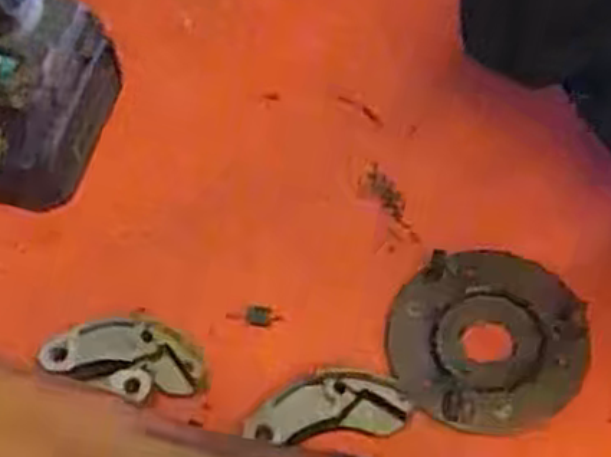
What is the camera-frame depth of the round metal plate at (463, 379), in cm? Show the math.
Edges: (384, 342), (590, 342)
Physical span parallel to the image plane ≈ 11.2 cm
Span in the image = 590 - 384 = 206 px
Focal length ≈ 1000 px
Depth = focal length · physical span / span in the image = 1000 · 11.2 / 206 = 54.4 cm
